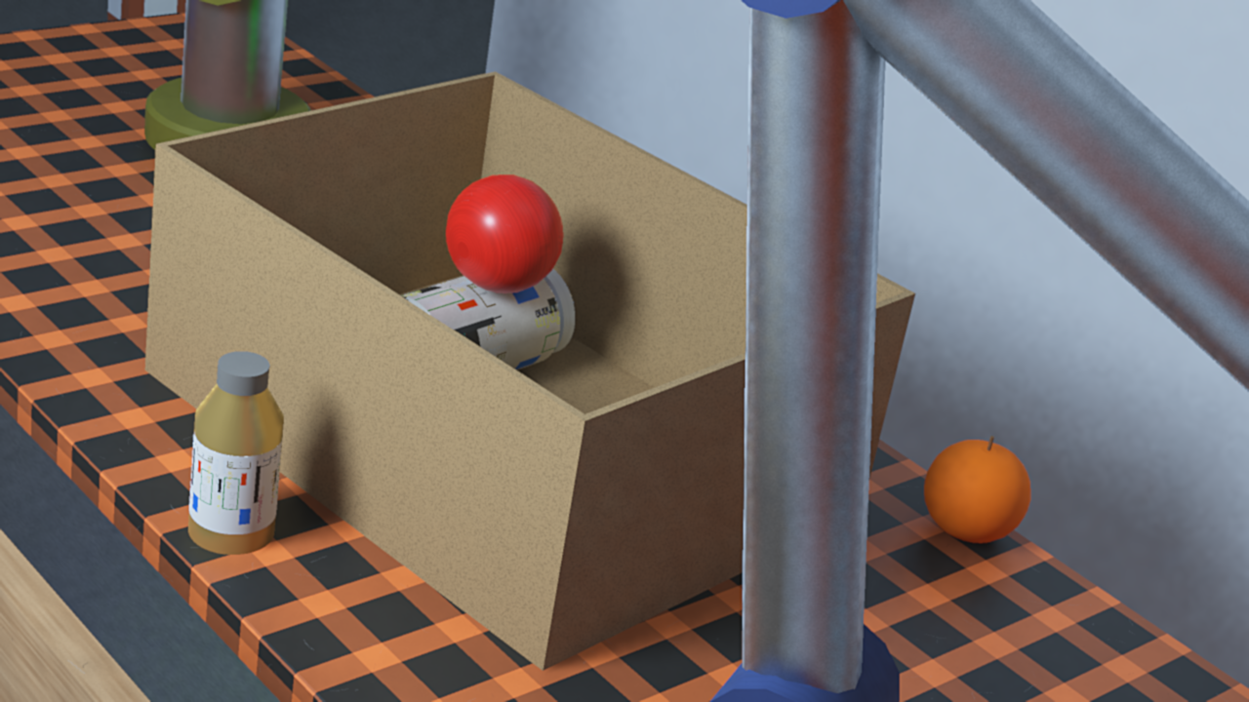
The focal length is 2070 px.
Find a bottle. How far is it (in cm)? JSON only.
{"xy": [236, 459], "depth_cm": 121.6}
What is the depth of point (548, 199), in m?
1.41
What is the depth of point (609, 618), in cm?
122.4
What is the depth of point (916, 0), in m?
0.84
